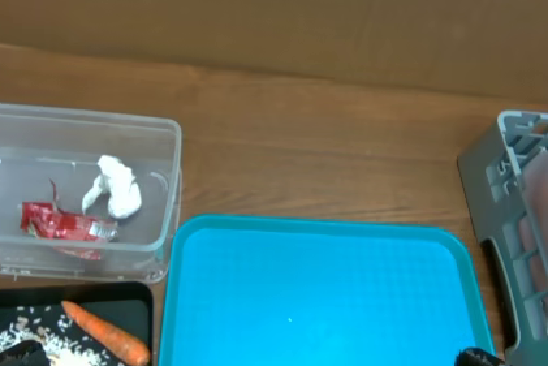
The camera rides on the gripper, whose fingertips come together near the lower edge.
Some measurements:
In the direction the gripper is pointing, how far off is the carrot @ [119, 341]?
Around 29.7 cm.

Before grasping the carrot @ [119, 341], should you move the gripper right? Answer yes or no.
No.

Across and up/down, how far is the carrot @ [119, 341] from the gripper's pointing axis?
Left 15.2 cm, down 26.9 cm.

